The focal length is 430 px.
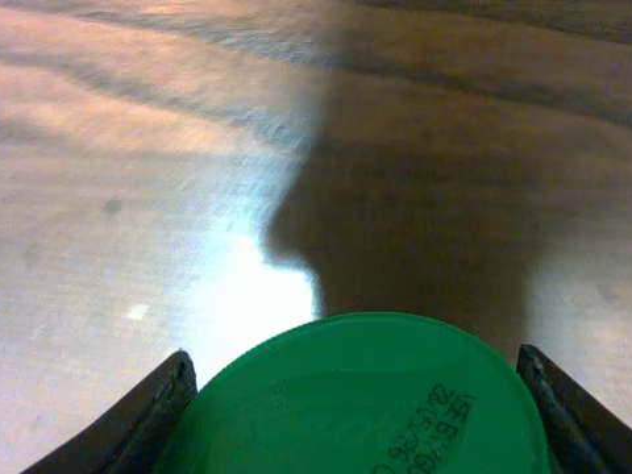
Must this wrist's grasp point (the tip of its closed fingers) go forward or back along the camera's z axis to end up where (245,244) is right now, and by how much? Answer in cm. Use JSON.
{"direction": "forward", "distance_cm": 2.7}

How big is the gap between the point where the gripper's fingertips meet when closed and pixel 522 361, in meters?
0.04

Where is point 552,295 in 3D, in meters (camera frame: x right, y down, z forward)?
(0.060, 0.015, 0.104)

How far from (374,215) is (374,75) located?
33 millimetres

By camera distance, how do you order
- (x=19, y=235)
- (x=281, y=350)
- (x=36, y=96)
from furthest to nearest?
(x=19, y=235) → (x=36, y=96) → (x=281, y=350)

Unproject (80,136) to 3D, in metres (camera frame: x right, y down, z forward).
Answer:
(-0.064, -0.027, 0.121)

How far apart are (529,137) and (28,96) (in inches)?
5.09

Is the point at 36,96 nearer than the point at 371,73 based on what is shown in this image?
No

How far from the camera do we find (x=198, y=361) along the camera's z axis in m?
0.14

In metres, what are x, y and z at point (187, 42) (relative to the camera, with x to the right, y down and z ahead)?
(-0.030, -0.046, 0.103)

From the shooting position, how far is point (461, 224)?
103mm

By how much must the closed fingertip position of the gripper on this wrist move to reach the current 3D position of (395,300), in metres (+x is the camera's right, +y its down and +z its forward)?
(0.015, -0.017, 0.021)

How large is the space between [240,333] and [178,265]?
2.8 centimetres

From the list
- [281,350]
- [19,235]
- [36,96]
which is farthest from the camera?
[19,235]

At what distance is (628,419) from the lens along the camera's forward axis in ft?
0.37

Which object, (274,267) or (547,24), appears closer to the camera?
(547,24)

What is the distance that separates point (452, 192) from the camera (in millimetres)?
101

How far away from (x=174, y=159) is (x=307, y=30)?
0.05m

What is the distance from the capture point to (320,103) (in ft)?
0.33

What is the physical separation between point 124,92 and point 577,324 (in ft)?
0.43

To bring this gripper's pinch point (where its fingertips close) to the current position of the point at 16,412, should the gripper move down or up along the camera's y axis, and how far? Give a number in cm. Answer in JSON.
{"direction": "down", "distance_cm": 3.6}

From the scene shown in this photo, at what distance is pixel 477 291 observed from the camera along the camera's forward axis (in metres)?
0.11

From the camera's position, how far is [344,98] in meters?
0.10

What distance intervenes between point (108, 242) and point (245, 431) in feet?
0.29

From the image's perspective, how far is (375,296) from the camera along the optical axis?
0.384 feet

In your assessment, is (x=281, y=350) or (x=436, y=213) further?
(x=436, y=213)

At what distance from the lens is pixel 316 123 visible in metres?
0.10
